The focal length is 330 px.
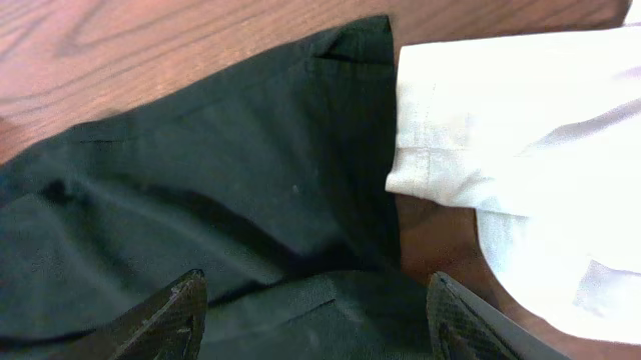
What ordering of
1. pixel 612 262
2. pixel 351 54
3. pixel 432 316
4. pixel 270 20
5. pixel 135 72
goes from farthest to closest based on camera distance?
pixel 135 72, pixel 270 20, pixel 351 54, pixel 612 262, pixel 432 316

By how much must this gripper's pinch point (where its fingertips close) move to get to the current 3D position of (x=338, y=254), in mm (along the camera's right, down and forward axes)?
(11, 4, 72)

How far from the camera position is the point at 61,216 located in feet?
0.763

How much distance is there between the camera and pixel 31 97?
0.264 metres

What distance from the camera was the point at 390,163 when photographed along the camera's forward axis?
165mm

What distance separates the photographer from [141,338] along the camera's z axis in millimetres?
62

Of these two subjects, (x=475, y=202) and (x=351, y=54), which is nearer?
(x=475, y=202)

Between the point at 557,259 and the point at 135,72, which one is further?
the point at 135,72

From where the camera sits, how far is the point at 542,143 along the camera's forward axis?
0.139 m

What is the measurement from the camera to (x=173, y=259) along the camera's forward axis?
0.198m

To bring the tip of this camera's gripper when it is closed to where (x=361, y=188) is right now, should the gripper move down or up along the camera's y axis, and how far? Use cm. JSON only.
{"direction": "up", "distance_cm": 3.0}

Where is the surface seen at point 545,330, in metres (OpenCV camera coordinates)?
(0.097, 0.064, 0.136)

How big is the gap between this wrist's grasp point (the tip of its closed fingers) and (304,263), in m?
0.078

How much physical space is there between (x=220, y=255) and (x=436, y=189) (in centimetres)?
12.4

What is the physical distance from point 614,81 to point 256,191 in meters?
0.172

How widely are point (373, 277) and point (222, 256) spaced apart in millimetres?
87

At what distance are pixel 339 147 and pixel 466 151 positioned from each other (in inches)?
2.47

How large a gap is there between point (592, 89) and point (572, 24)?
0.124 feet

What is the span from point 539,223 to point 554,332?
4.6 centimetres

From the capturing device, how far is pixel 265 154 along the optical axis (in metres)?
0.189

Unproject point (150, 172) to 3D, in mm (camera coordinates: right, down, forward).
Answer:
(-110, -4, 214)

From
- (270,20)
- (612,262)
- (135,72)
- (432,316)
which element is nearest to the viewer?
(432,316)

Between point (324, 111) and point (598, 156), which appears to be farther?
point (324, 111)

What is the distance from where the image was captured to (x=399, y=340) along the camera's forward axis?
15.0 centimetres

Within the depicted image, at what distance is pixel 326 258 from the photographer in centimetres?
16.9

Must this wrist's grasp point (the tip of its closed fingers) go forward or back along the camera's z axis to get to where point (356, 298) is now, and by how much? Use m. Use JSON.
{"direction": "forward", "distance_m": 0.061}

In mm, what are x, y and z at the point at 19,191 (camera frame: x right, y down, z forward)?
(-232, 10, 251)
